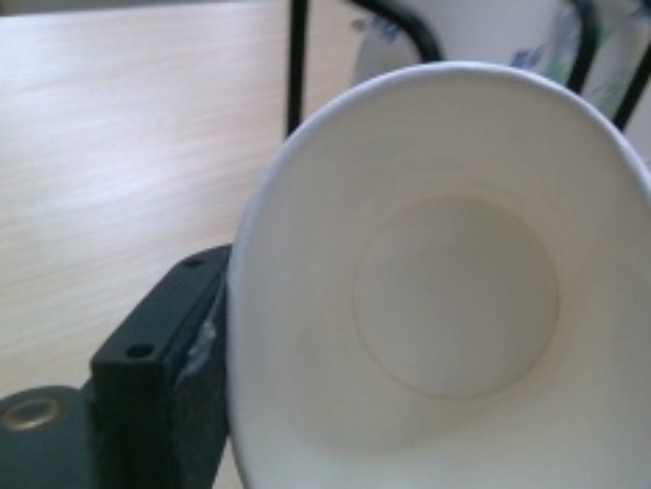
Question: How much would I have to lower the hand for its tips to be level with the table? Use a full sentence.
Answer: To bring its tips level with the table, the hand must descend 3.9 inches.

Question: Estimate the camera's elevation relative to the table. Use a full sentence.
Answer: The lens's height over the table is 6.8 inches.

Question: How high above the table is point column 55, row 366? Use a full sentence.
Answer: Point column 55, row 366 is 0.0 inches above the table.

